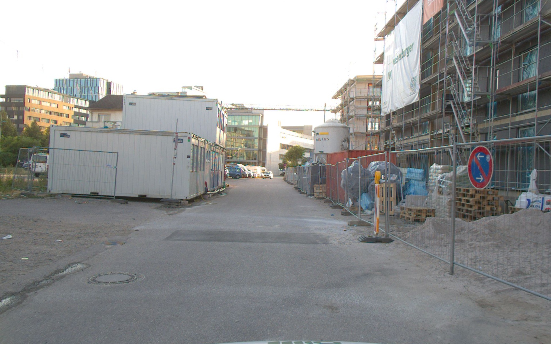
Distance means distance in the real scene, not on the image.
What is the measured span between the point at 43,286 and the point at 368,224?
9.81m

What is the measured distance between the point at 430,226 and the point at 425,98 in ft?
70.3

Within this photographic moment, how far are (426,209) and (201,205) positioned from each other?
10.0m

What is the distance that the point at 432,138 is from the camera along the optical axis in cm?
2871

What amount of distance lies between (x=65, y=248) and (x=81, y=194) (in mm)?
12290

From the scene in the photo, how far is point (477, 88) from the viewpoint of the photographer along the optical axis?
65.5ft

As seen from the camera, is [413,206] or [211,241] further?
[413,206]

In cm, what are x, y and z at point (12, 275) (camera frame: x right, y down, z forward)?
(-366, 139, 634)

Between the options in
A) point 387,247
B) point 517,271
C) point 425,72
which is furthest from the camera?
point 425,72

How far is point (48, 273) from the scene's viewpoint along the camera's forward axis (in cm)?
663

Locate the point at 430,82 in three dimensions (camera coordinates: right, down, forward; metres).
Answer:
(9.03, -4.94, 27.77)

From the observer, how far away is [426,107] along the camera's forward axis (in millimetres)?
30441

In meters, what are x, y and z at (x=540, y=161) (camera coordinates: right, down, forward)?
(9.64, -0.27, 17.16)

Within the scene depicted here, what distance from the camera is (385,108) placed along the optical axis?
35.8 metres

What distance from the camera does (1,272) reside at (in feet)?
21.2

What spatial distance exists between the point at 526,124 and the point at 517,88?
1706 millimetres

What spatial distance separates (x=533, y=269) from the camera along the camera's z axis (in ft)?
25.0

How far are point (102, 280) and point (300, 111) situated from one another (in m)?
33.0

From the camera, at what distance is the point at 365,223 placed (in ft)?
45.9

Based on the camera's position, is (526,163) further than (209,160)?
No

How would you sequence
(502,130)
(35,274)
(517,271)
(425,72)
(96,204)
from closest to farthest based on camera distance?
(35,274), (517,271), (96,204), (502,130), (425,72)

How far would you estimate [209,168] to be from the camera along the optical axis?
27.1m

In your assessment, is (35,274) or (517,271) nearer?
(35,274)
